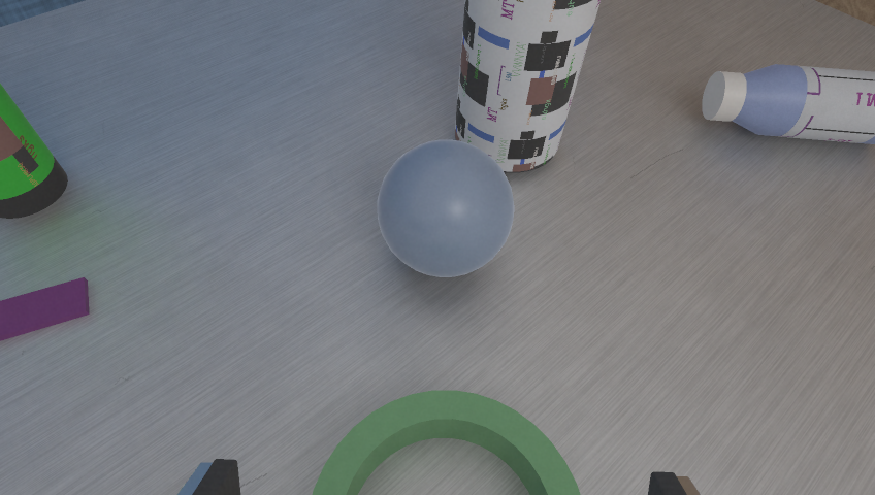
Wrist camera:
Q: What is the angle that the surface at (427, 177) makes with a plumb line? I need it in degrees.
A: 67
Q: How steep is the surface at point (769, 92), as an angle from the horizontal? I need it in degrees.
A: 45
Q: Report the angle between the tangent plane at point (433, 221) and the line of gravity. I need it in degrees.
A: 40
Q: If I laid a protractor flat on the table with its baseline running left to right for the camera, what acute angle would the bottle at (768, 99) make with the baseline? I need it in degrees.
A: 5
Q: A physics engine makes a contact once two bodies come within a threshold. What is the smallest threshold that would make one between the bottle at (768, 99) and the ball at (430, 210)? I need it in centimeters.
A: 16.4
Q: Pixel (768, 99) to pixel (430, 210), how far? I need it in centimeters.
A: 23.6
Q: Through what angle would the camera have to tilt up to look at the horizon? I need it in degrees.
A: 53
